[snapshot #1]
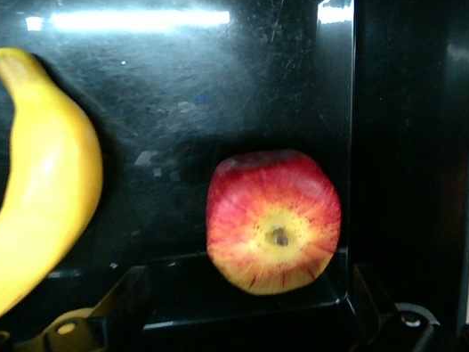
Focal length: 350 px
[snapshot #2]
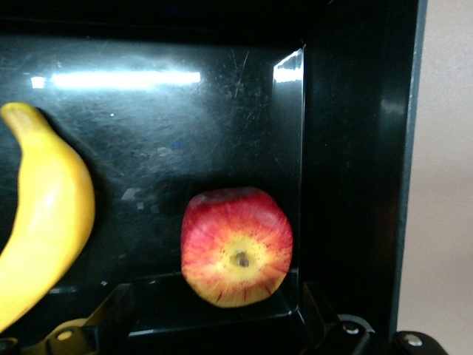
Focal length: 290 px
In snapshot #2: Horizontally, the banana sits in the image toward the left.
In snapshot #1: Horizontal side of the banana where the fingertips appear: right
